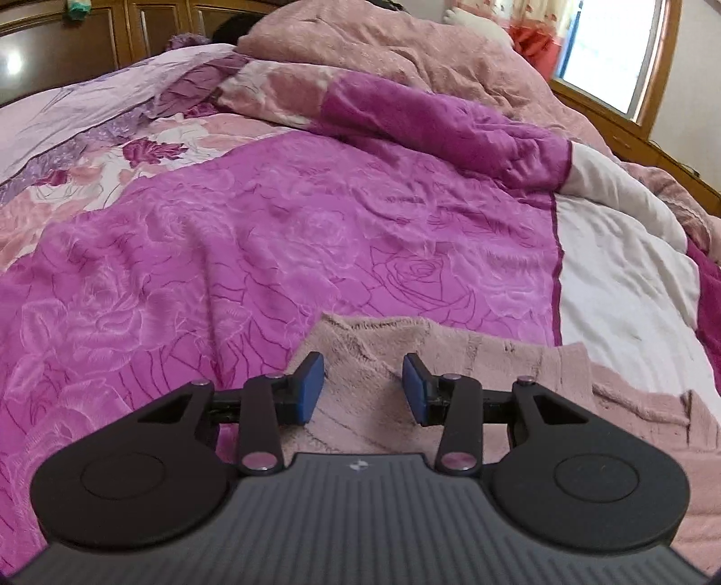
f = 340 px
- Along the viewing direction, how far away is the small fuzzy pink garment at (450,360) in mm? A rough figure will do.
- 180 mm
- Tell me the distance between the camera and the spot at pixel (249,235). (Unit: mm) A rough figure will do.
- 243 mm
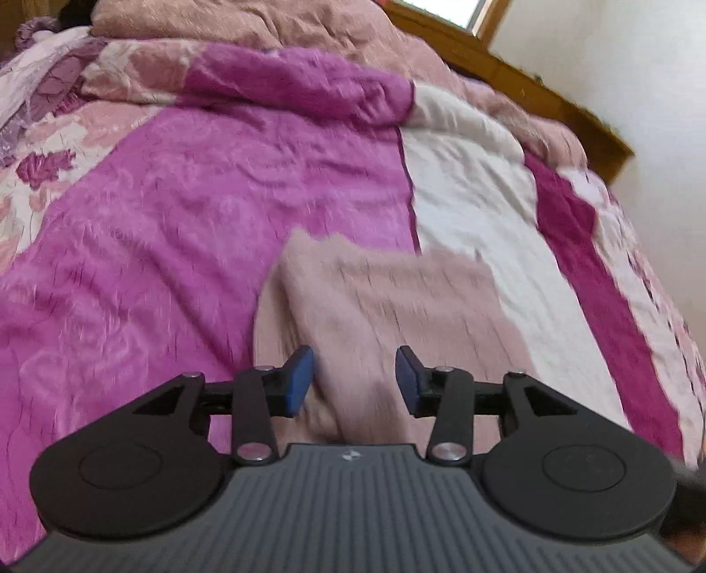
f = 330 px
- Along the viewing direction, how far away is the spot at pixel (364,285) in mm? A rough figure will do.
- 245 mm
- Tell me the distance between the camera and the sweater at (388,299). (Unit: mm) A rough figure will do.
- 240 mm
